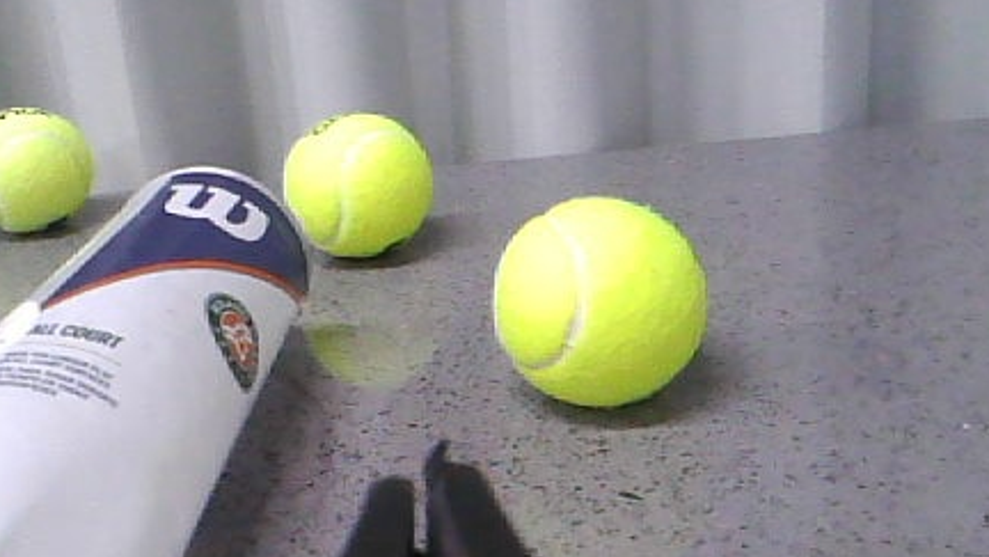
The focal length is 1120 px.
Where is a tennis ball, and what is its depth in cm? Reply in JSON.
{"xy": [600, 301], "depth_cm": 33.0}
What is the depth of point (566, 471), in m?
0.33
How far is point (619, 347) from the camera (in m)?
0.33
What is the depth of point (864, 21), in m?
0.65
